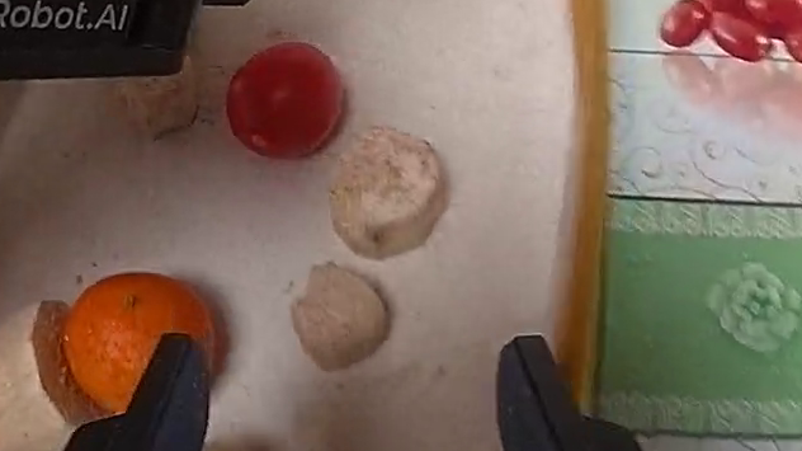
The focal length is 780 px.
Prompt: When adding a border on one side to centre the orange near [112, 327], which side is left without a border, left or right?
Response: Right.

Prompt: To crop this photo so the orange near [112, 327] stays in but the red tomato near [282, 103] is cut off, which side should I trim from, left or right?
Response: Right.

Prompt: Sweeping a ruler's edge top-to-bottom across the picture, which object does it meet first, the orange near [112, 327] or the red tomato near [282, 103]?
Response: The red tomato.

